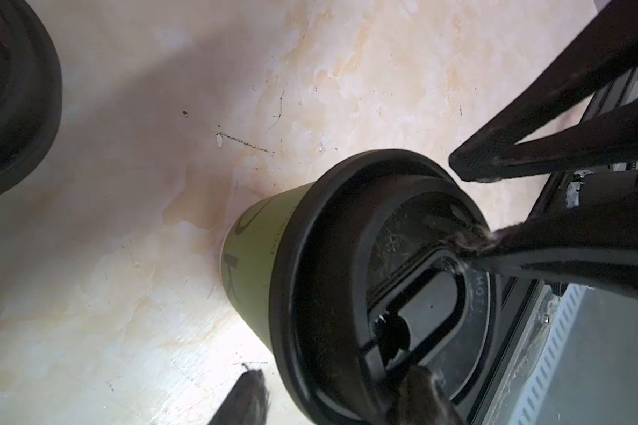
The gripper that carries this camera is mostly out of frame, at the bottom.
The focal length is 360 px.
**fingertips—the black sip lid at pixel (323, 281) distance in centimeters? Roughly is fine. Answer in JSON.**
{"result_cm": 3}

